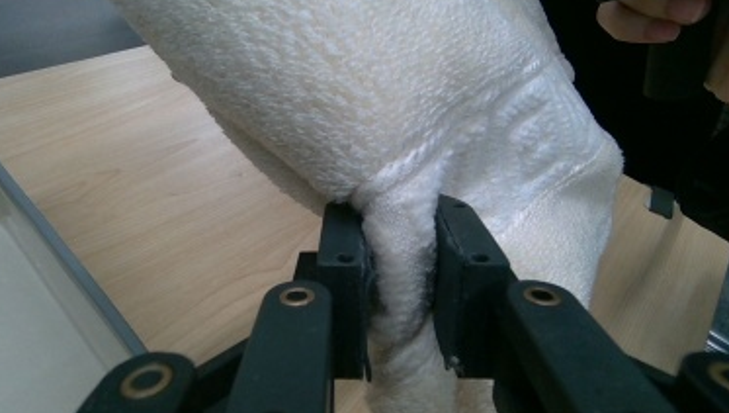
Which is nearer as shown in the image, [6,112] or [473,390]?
[473,390]

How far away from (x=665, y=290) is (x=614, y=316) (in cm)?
6.3

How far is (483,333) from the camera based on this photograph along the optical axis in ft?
0.262

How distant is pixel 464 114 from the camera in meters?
0.106

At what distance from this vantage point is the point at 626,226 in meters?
0.389

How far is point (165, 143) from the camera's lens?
1.211 ft

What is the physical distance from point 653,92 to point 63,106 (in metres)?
0.460

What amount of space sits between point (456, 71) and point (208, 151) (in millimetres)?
314

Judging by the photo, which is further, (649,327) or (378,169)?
(649,327)

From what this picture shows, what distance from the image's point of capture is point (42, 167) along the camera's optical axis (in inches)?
12.87

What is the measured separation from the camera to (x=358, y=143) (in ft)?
0.292

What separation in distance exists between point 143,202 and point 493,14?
0.294m

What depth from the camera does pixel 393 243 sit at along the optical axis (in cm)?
9.0

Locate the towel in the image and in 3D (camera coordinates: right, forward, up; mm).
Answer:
(397, 96), at (7, 92, 24)

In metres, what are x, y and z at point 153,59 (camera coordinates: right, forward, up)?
(-0.237, 0.467, 0.165)

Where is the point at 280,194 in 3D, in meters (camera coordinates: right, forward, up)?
(-0.069, 0.348, 0.010)

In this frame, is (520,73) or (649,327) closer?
(520,73)

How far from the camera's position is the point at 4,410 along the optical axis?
8.10 inches
